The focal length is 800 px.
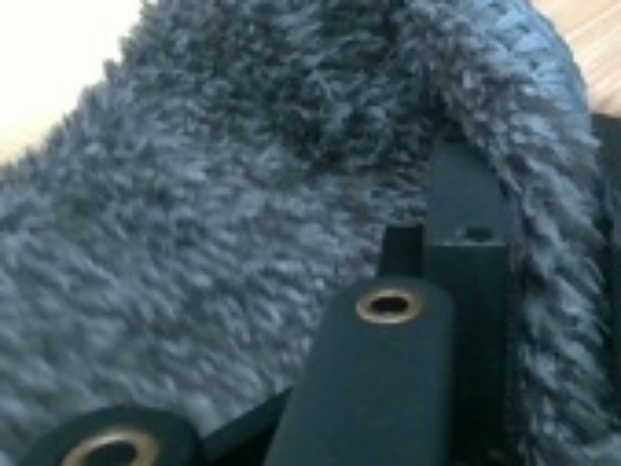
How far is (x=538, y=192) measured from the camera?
0.093 m

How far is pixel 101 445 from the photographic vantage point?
0.225 feet

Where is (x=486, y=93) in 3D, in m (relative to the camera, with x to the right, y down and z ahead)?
(0.023, -0.019, 0.104)

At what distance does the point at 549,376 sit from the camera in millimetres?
86

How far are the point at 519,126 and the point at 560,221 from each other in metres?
0.014

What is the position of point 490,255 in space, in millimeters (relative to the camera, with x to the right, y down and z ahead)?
(19, 2, 83)

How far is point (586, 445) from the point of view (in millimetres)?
83

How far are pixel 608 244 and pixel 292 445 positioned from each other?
0.152 ft

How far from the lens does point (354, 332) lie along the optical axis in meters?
0.074

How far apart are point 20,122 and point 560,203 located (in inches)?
8.08

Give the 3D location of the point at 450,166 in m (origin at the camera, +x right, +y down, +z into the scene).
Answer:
(0.018, -0.008, 0.101)

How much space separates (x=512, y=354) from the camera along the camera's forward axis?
0.290ft

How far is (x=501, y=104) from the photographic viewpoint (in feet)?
0.329

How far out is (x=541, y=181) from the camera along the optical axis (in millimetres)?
93

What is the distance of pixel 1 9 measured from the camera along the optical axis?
283 mm
